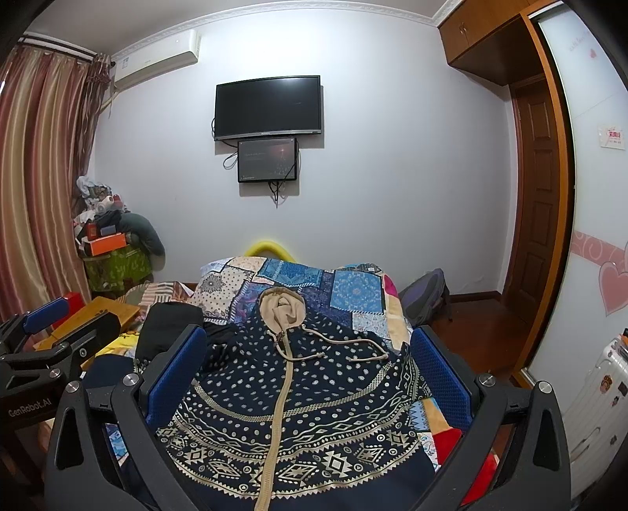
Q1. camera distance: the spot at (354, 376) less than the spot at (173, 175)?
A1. Yes.

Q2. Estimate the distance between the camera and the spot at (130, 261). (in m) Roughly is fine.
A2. 1.4m.

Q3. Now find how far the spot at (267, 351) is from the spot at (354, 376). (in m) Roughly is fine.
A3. 0.2m.

